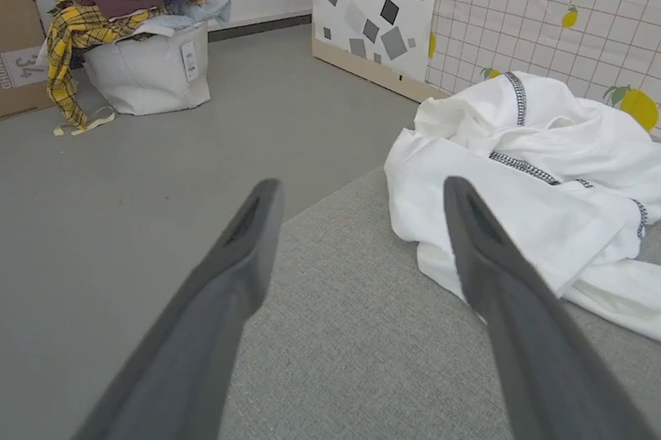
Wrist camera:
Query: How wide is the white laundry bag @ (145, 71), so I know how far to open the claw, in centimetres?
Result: Around 21.9 cm, I'd say.
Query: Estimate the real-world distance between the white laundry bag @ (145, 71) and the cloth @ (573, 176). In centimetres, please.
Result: About 114.3 cm apart.
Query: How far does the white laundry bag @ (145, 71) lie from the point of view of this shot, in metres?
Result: Depth: 1.138 m.
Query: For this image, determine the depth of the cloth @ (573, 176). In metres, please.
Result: Maybe 0.298 m.
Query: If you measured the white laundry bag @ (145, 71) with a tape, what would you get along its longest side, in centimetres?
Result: Approximately 33.0 cm.
